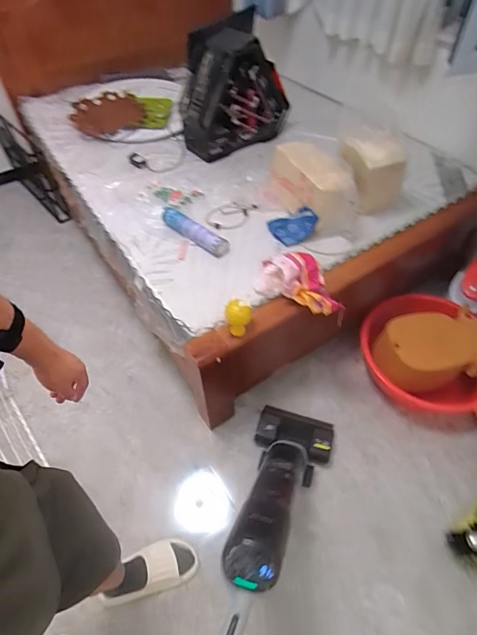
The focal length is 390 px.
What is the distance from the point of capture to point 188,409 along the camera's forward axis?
1604mm

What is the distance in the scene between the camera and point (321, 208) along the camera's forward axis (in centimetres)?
137.5

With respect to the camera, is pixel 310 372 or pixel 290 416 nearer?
pixel 290 416

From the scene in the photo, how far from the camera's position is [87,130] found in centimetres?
207.6

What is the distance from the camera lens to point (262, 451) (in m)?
1.441

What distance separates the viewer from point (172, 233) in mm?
1484

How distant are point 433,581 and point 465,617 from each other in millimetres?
117

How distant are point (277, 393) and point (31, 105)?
2280 millimetres

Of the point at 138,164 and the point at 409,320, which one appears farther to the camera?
the point at 138,164

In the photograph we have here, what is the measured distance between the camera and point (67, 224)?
2.320 metres

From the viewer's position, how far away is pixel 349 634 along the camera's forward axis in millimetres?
1130

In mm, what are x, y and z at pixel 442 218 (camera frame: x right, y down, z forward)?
(787, -382, 1510)

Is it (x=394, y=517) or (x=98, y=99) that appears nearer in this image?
(x=394, y=517)

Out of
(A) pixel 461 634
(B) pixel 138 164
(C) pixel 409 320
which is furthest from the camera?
(B) pixel 138 164

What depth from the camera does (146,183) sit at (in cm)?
171.1

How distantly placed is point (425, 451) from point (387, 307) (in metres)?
0.556

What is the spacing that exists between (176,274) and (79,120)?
1396 millimetres

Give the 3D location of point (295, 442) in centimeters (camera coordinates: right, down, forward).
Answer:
(20.3, 44.4, 138.6)

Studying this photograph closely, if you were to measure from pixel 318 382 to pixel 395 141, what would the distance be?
945 mm

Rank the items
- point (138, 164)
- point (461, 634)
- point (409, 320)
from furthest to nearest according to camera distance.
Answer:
1. point (138, 164)
2. point (409, 320)
3. point (461, 634)

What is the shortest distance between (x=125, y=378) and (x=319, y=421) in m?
0.824

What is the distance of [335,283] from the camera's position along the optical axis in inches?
53.48

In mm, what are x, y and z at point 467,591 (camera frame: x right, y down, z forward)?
(702, 840, 1198)
